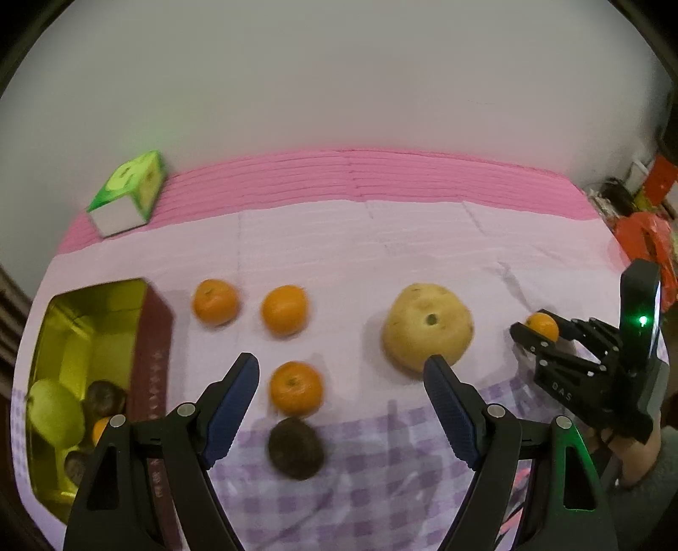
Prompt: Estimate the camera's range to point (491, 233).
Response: 29.8 cm

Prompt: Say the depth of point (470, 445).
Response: 6.2 cm

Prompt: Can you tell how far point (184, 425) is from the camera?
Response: 6.1 cm

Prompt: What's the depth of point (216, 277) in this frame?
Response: 23.9 cm

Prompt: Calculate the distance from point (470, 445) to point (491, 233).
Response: 31.0 cm

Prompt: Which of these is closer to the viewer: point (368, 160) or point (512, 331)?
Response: point (512, 331)

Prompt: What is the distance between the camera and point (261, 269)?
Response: 24.7 cm

